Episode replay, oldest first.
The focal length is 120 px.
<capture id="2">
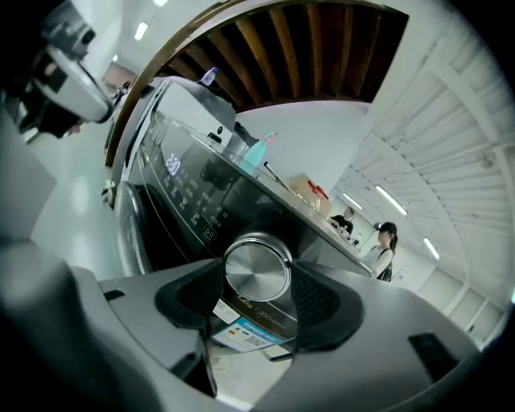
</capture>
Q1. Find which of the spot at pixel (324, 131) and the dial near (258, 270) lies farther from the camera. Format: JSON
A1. {"value": "spot at pixel (324, 131)"}

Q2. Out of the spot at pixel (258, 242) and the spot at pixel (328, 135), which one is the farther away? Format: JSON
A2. {"value": "spot at pixel (328, 135)"}

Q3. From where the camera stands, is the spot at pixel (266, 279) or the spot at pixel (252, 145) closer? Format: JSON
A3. {"value": "spot at pixel (266, 279)"}

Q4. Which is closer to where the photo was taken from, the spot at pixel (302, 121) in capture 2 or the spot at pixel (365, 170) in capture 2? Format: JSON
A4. {"value": "spot at pixel (302, 121) in capture 2"}

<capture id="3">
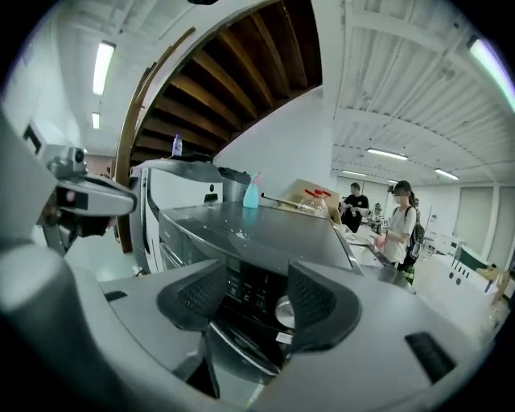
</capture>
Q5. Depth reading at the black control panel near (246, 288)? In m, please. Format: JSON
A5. {"value_m": 0.19}

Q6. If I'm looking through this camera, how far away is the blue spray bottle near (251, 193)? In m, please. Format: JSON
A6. {"value_m": 0.65}

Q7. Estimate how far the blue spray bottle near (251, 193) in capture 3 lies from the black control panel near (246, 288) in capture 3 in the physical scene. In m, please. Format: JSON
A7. {"value_m": 0.50}

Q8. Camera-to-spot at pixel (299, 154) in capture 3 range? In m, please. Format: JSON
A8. {"value_m": 1.59}

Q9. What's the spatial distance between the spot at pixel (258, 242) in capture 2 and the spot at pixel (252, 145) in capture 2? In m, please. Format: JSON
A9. {"value_m": 1.27}

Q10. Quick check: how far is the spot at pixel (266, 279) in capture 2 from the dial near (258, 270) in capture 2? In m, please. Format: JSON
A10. {"value_m": 0.01}

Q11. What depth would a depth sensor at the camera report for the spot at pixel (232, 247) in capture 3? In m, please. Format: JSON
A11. {"value_m": 0.23}

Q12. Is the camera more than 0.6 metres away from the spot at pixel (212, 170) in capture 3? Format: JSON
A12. {"value": true}

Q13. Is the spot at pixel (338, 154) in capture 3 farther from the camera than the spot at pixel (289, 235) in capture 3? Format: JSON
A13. {"value": true}

